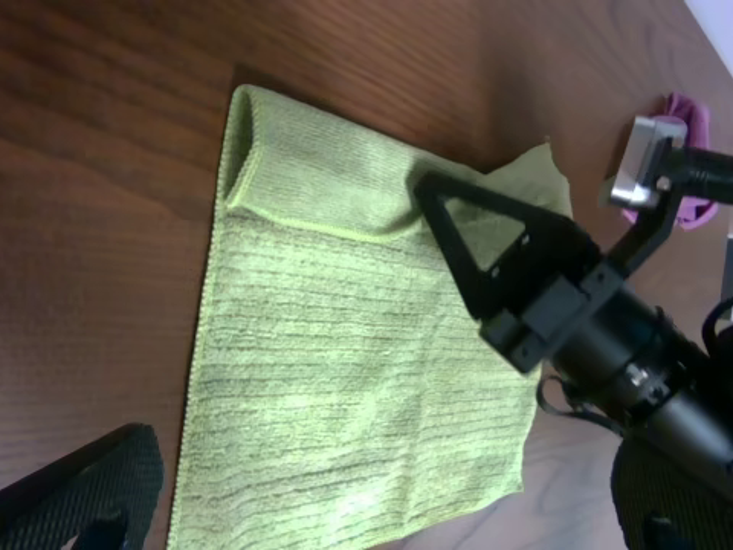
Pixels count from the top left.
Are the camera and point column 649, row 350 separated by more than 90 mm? yes
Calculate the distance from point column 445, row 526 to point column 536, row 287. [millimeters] 219 mm
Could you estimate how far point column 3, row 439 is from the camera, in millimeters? 176 mm
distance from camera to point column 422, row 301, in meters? 0.314 m
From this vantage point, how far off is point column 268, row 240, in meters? 0.236 m
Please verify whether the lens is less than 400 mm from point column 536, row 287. yes
